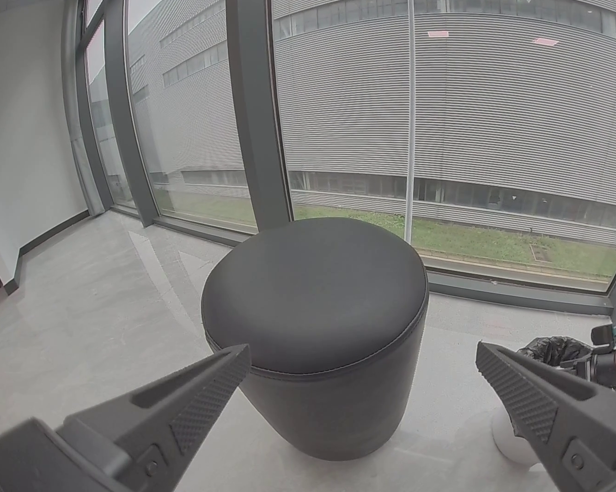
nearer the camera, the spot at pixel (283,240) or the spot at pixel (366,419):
the spot at pixel (366,419)
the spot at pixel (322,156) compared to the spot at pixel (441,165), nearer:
the spot at pixel (441,165)
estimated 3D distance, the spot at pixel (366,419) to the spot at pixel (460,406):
15.2 inches
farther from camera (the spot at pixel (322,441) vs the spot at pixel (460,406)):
the spot at pixel (460,406)
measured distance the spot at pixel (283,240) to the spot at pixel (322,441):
12.7 inches
